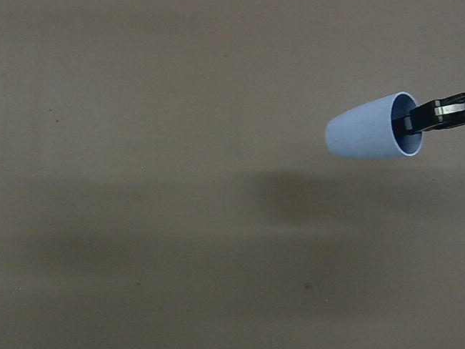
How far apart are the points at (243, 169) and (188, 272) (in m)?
0.20
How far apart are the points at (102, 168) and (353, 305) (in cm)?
49.5
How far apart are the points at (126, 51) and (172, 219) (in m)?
0.31
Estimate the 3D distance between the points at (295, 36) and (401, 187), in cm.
32.7
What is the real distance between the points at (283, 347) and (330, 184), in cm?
28.9
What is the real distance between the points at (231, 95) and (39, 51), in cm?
35.3
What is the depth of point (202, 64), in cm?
87.3
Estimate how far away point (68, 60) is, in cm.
87.3
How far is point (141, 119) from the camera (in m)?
0.86
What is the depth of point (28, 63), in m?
0.87
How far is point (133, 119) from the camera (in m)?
0.86
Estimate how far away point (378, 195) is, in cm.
84.9
